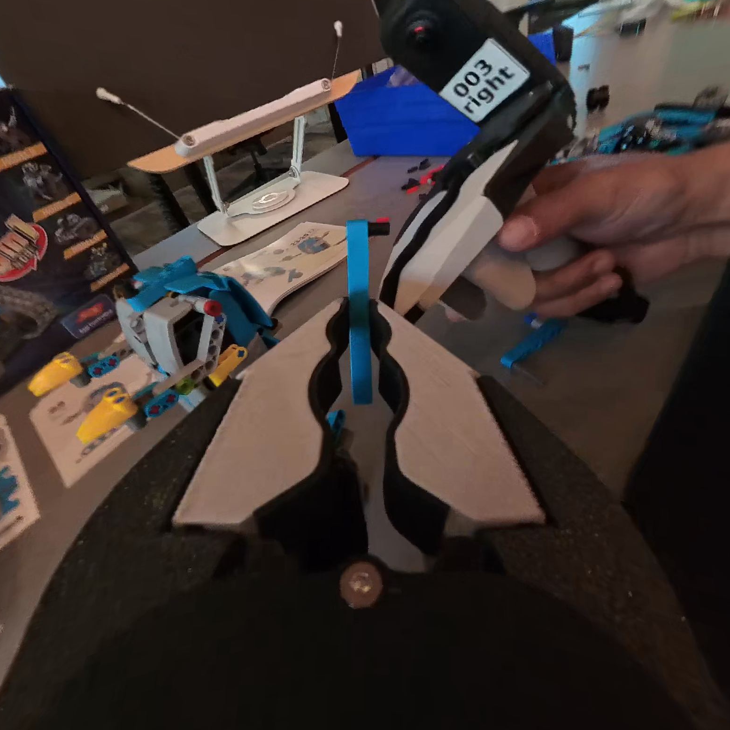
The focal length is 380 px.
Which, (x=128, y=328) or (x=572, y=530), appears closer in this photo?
(x=572, y=530)

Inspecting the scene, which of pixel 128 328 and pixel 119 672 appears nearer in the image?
pixel 119 672

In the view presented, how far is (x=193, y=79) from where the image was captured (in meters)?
0.405

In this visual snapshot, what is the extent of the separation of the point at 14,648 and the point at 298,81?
573 mm

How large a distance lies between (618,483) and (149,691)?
20.2cm

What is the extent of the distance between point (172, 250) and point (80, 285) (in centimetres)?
17.9

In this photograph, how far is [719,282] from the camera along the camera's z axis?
0.819ft

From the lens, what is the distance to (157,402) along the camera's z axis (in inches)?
6.73

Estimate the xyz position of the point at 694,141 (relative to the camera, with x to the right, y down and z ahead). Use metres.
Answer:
(0.344, -0.237, 0.376)

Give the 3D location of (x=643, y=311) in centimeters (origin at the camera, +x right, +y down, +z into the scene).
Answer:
(16.8, -3.4, 22.5)

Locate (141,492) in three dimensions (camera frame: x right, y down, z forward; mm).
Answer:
(-40, 22, 70)

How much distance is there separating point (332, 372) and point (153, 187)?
1950mm

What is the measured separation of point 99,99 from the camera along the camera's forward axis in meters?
0.375

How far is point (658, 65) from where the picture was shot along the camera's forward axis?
1.993 feet

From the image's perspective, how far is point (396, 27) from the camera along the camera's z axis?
0.585ft

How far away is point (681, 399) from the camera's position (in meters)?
0.191

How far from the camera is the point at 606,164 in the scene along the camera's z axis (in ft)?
0.593

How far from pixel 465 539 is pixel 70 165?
51.0 cm

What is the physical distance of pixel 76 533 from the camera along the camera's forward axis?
24.7 cm

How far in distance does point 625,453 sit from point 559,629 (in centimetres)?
17.8
